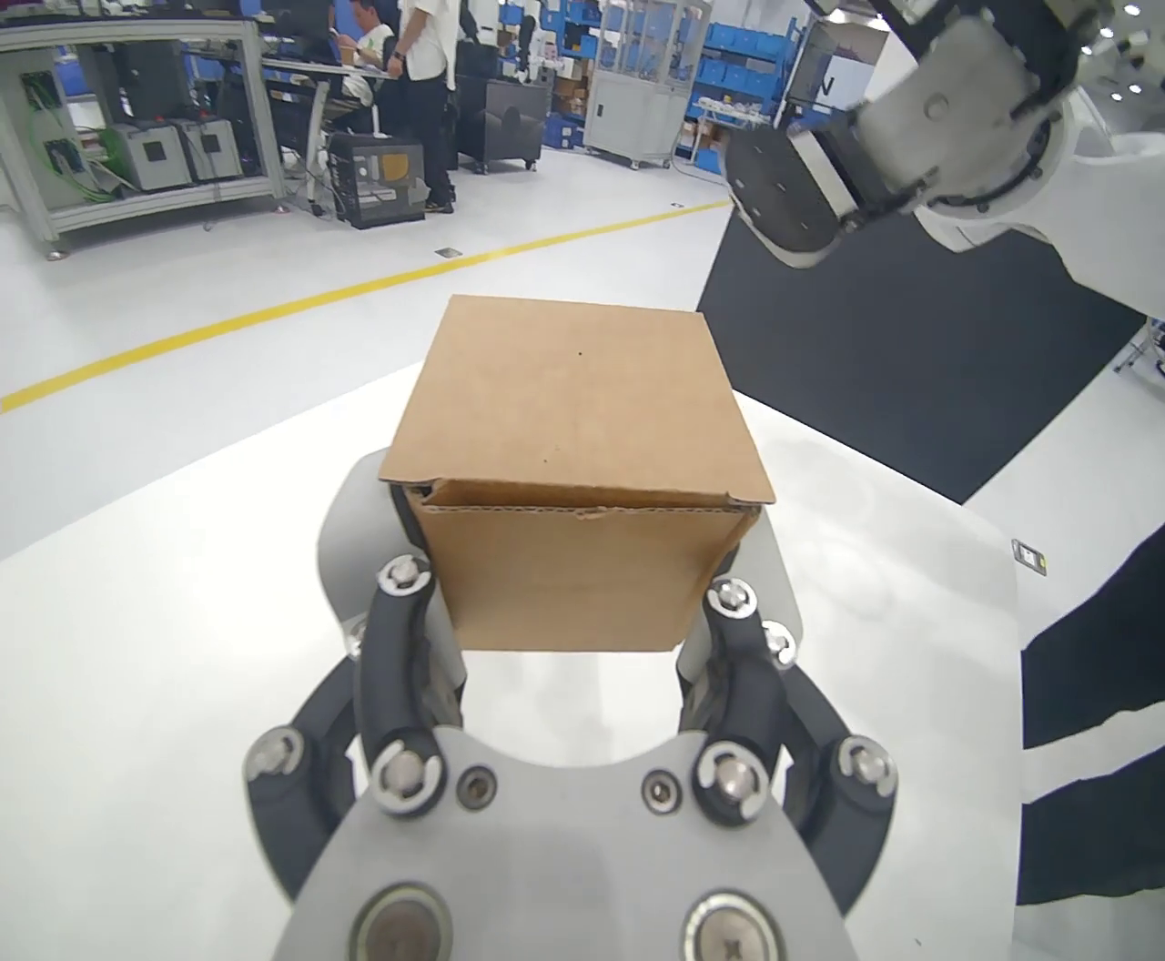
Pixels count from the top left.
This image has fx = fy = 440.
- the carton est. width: 8.3 centimeters
